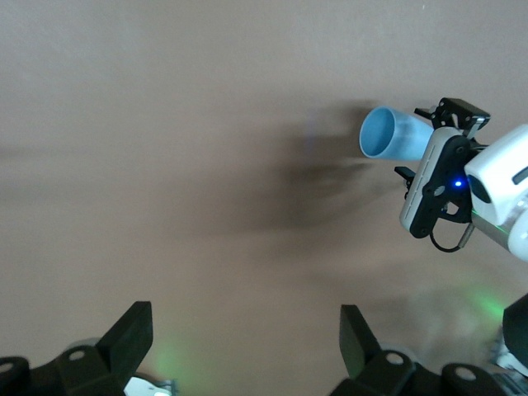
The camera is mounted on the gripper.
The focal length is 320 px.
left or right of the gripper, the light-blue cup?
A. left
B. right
B
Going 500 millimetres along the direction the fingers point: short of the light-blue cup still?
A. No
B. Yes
A
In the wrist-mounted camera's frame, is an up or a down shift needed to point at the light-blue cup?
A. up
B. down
A
